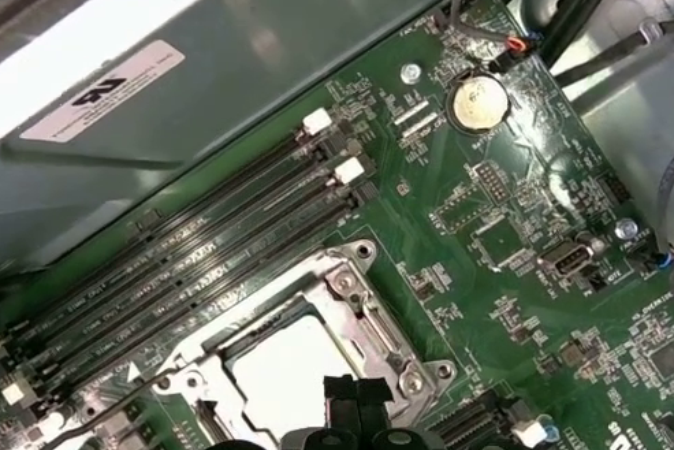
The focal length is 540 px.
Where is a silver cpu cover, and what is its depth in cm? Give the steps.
Pixel: (256, 365)
Edges: (211, 437), (391, 319)
Size in the image = √((391 − 211)² + (437 − 319)²) = 215 px
True size ≈ 8.3 cm
Distance = focal length × true size ÷ size in the image = 540 × 8.3 ÷ 215 = 20.8 cm
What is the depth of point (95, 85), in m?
0.093
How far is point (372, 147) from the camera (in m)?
0.207
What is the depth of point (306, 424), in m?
0.204
